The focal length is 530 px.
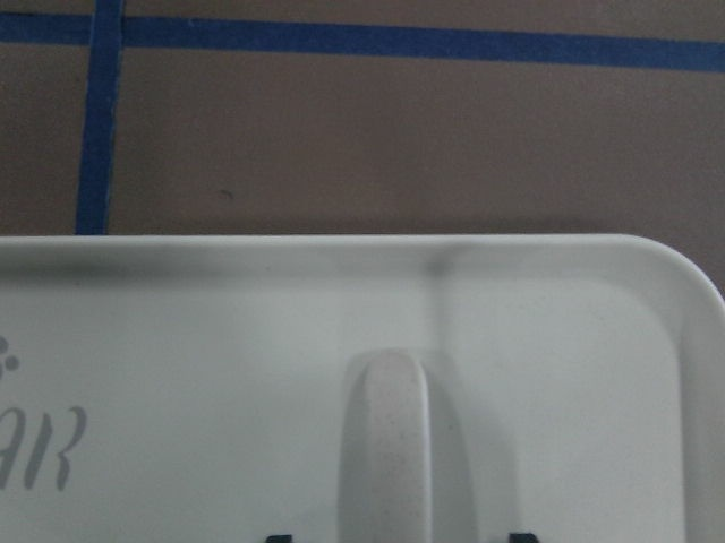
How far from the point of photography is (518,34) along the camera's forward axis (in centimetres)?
16.5

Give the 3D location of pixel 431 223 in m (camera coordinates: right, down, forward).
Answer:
(0.021, -0.016, 0.160)

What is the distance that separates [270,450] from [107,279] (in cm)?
6.9

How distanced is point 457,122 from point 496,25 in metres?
0.034

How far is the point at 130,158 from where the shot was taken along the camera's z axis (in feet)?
0.526

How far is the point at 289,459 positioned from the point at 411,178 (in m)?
0.091

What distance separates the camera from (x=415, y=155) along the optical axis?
0.161m

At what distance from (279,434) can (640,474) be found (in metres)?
0.105

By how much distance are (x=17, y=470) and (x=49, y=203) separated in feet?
0.256

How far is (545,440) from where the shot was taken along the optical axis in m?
0.153

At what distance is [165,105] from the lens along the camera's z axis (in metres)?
0.162

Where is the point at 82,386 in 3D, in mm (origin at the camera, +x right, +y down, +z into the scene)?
(-81, 32, 152)

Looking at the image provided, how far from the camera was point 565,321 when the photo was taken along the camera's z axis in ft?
0.512

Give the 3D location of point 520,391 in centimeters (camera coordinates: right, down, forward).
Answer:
(4.6, 3.4, 15.4)

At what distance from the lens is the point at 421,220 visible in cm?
16.0

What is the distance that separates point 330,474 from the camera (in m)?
0.151

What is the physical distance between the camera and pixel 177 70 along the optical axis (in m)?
0.162

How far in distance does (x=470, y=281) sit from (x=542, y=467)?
5.8cm
